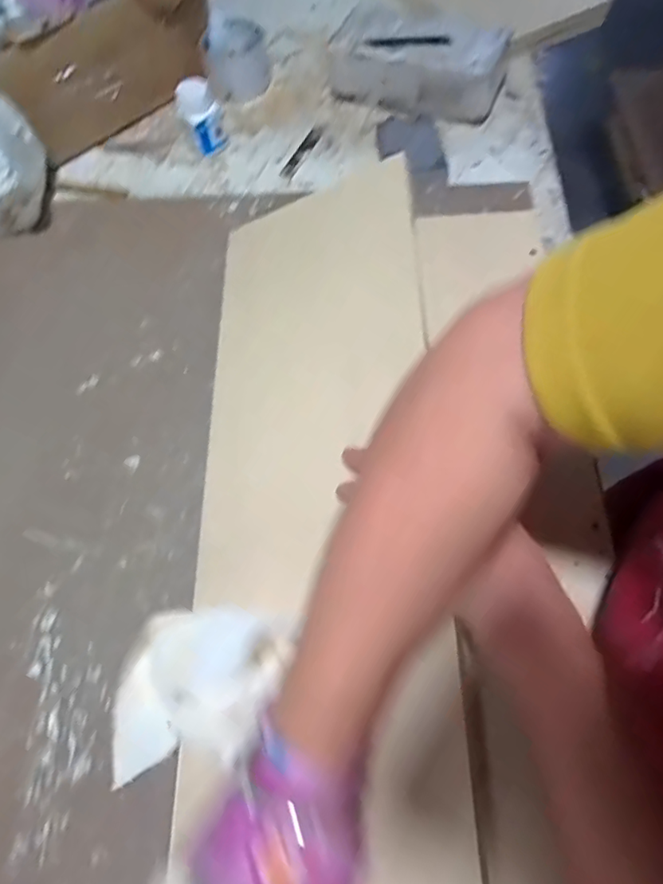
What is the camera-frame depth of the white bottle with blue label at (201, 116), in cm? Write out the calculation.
Edge pixels: (183, 80), (220, 151)
True size parallel to the image plane ~ 9.4 cm
Size in pixels = sqrt((220 - 183)**2 + (151 - 80)**2) = 80 px
Focal length ~ 510 px
Depth = focal length * true size / size in pixels = 510 * 9.4 / 80 = 59.9 cm
